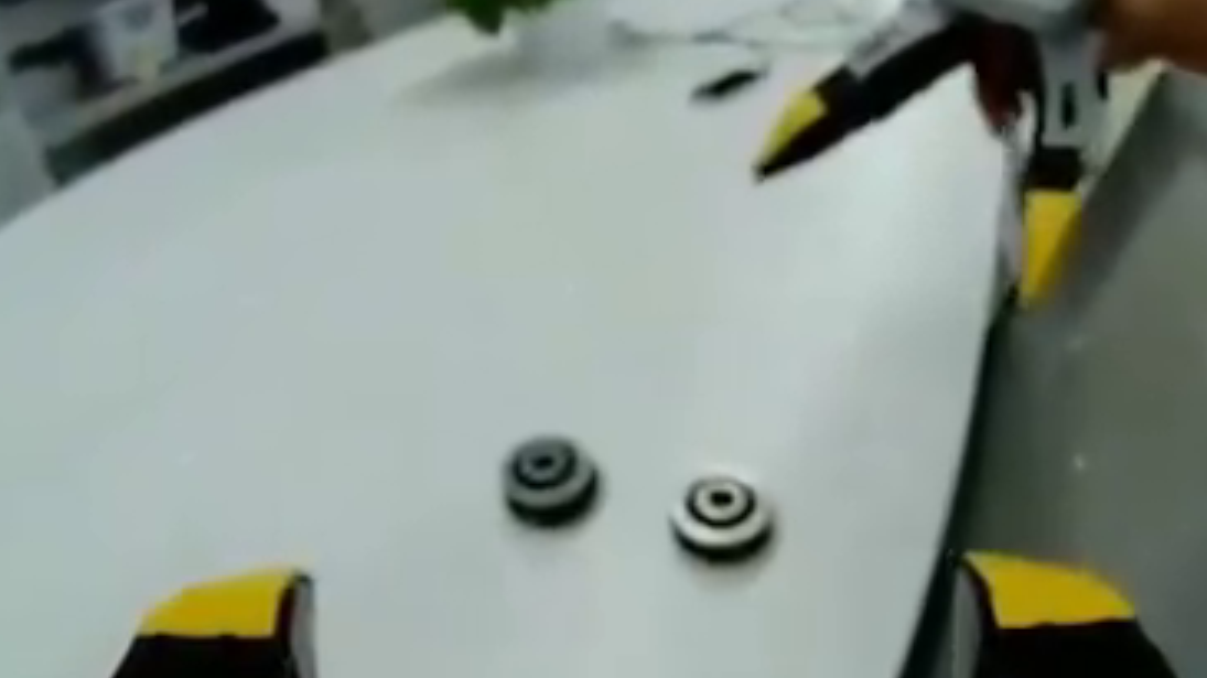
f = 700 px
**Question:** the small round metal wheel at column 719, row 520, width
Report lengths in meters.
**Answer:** 0.04

